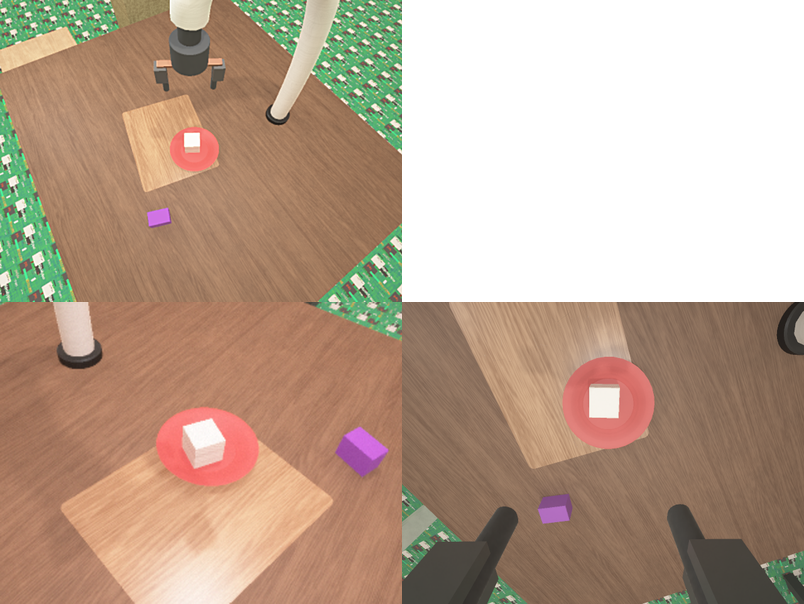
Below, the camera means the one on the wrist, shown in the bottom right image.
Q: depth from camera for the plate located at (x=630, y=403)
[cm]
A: 43.9 cm.
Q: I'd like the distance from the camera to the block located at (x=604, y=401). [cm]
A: I'd say 38.6 cm.
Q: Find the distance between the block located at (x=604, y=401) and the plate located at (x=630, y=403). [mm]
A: Around 74 mm.
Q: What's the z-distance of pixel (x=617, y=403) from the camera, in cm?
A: Roughly 38.7 cm from the viewpoint.
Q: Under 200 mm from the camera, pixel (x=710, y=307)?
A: no
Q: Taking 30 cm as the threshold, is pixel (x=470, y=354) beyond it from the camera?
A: yes
